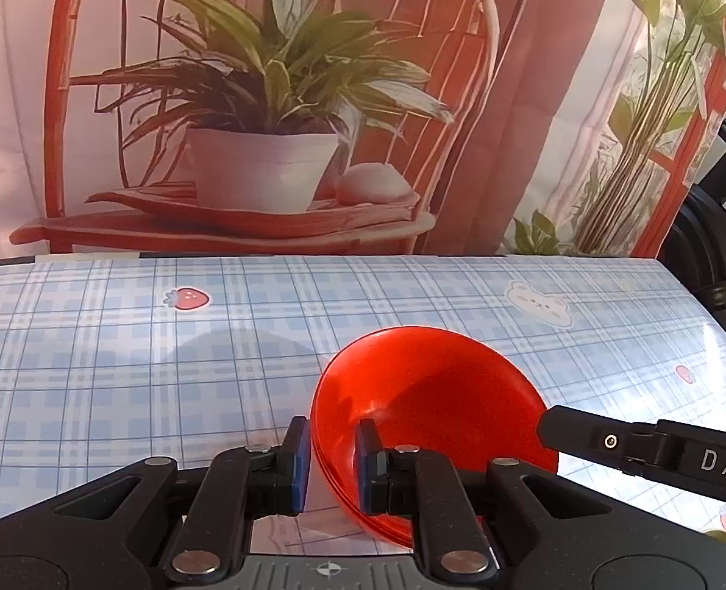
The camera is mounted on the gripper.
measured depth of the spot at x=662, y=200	630 mm
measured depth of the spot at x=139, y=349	256 mm
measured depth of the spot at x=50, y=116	301 mm
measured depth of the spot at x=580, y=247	663 mm
